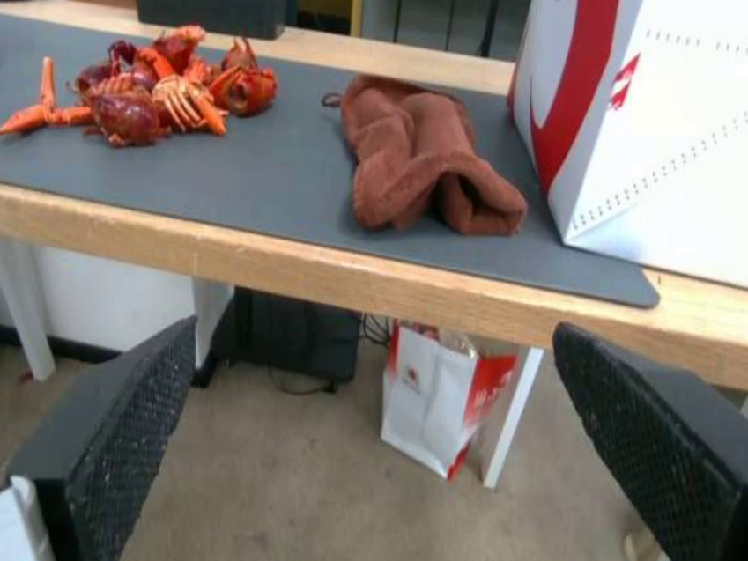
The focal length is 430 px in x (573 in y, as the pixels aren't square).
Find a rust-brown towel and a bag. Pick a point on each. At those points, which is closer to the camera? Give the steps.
Rust-brown towel: at (411, 166), depth: about 24.8 cm
Bag: at (440, 387), depth: about 97.4 cm
Compare the depths: 24.8 < 97.4
Closer: rust-brown towel
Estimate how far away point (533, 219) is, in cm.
30.1
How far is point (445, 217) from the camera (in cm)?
28.1
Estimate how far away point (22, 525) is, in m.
0.06
